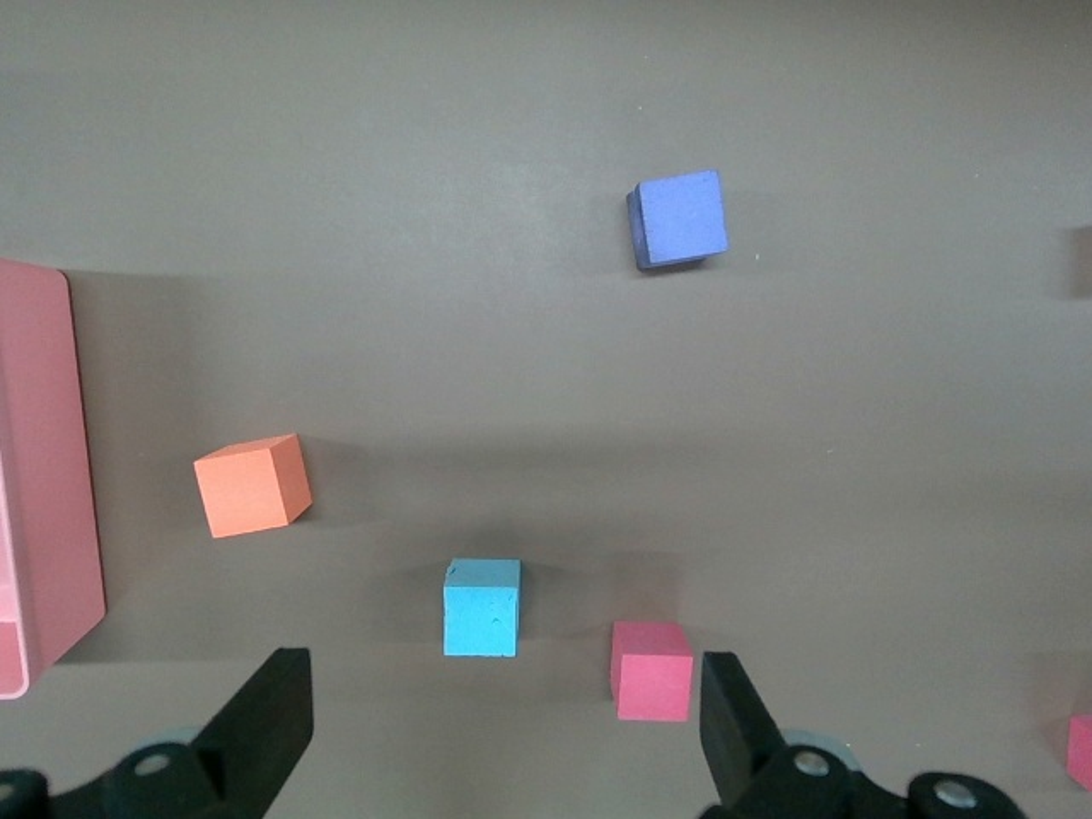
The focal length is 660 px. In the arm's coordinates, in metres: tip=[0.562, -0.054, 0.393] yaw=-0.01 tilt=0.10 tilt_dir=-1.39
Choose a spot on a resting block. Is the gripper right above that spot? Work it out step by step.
Resting block: pixel (480, 587)
Going straight down, the gripper lands at: (529, 404)
Error right in the picture ≈ -0.042 m
Error up in the picture ≈ -0.132 m
Picture right, in the arm's axes = (cos(yaw), sin(yaw)) = (cos(-0.01), sin(-0.01)) = (1.000, -0.010)
Picture up, in the arm's axes = (-sin(yaw), cos(yaw)) = (0.010, 1.000)
Move = error right × picture right + error up × picture up = -0.042 × (1.000, -0.010) + (-0.132) × (0.010, 1.000) = (-0.043, -0.132) m
New position = tip + move = (0.562, -0.054) + (-0.043, -0.132) = (0.519, -0.186) m
Distance to move = √((-0.043)² + (-0.132)²) = 0.139 m
Lined up (within 0.02 m)? 0.139 ≥ 0.02, so no
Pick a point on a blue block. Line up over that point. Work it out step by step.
Blue block: pixel (676, 212)
Going straight down, the gripper lands at: (529, 404)
Error right in the picture ≈ 0.111 m
Error up in the picture ≈ 0.147 m
Picture right, in the arm's axes = (cos(yaw), sin(yaw)) = (cos(-0.01), sin(-0.01)) = (1.000, -0.010)
Picture up, in the arm's axes = (-sin(yaw), cos(yaw)) = (0.010, 1.000)
Move = error right × picture right + error up × picture up = 0.111 × (1.000, -0.010) + 0.147 × (0.010, 1.000) = (0.112, 0.146) m
New position = tip + move = (0.562, -0.054) + (0.112, 0.146) = (0.674, 0.092) m
Distance to move = √(0.112² + 0.146²) = 0.184 m
Lined up before moving (within 0.02 m)? 0.184 ≥ 0.02, so no
